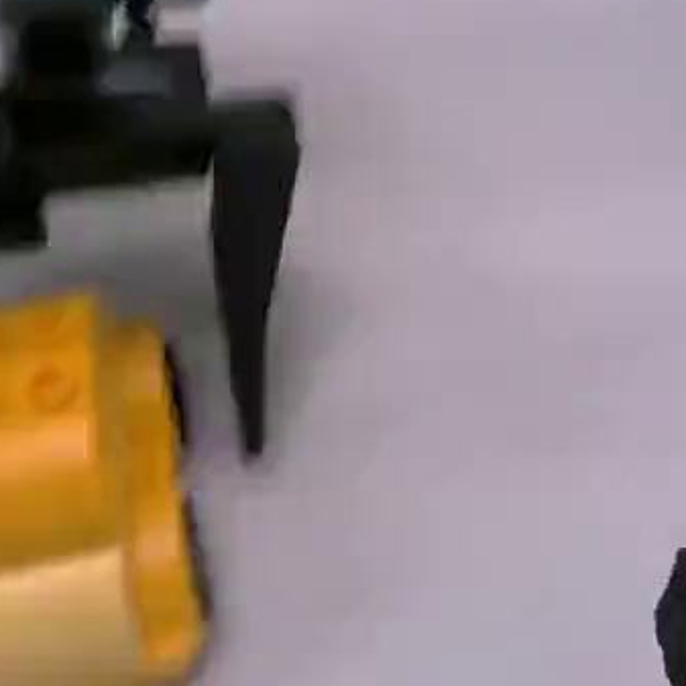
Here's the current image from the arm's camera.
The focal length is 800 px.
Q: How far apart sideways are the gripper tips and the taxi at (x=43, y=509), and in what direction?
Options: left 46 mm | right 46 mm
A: left 46 mm
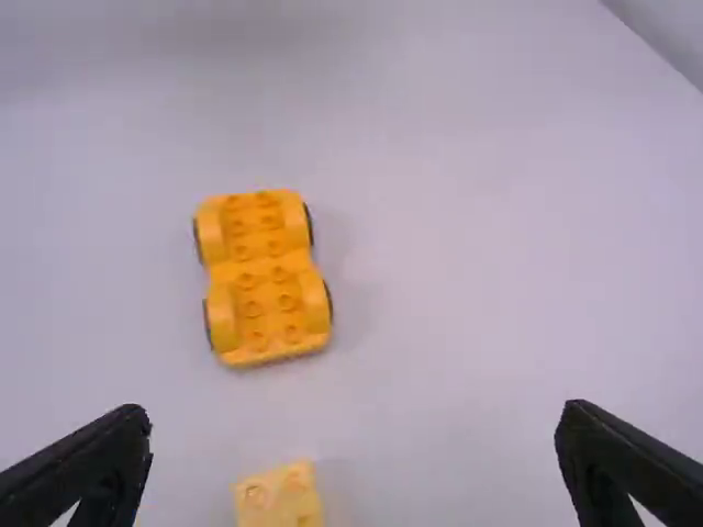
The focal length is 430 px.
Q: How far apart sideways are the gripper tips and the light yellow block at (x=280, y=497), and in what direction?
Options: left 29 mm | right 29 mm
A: left 29 mm
